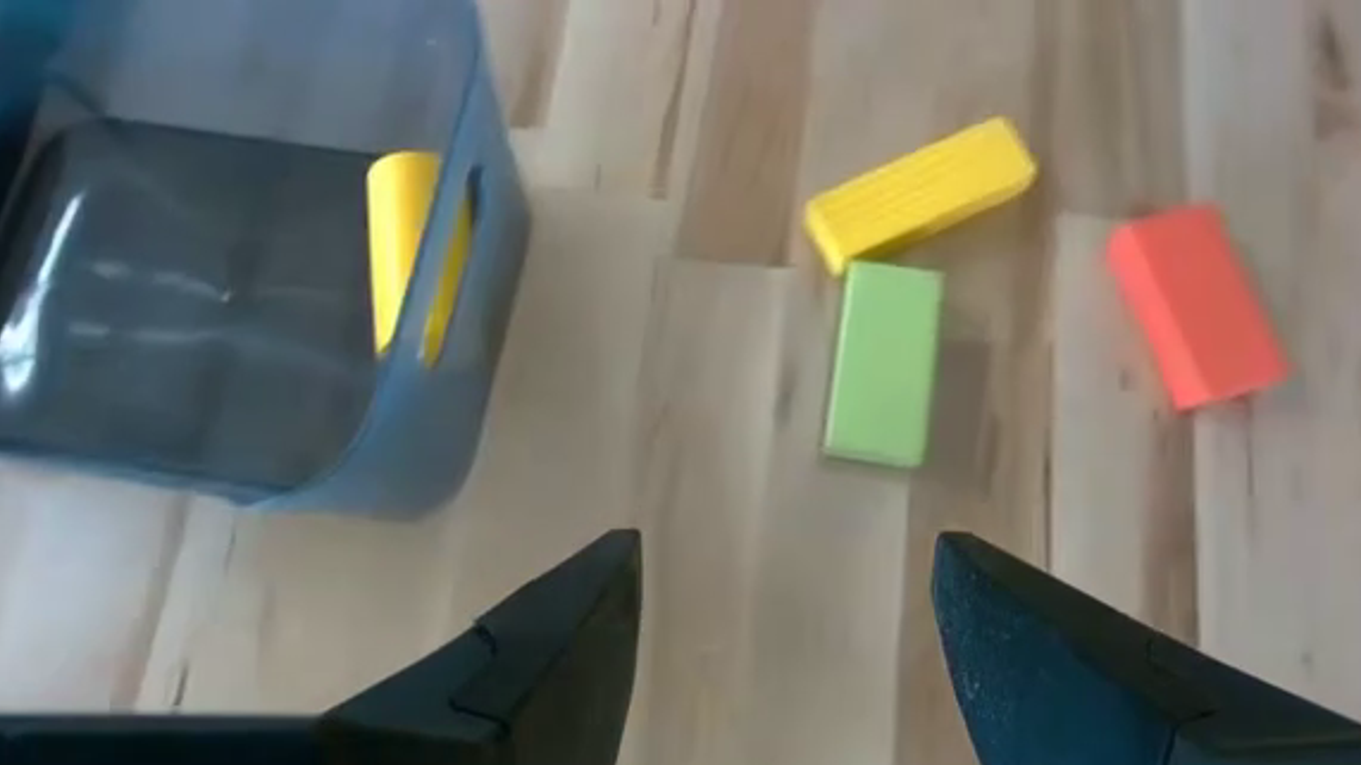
the yellow bar near x=921, y=194 major axis length (centimeters) = 7
approx. length of the red block near x=1197, y=303 (centimeters) = 6
the green bar near x=883, y=361 distance from viewpoint (centimeters) = 23
required jaw opening for the yellow bar near x=921, y=194 (centimeters) = 3
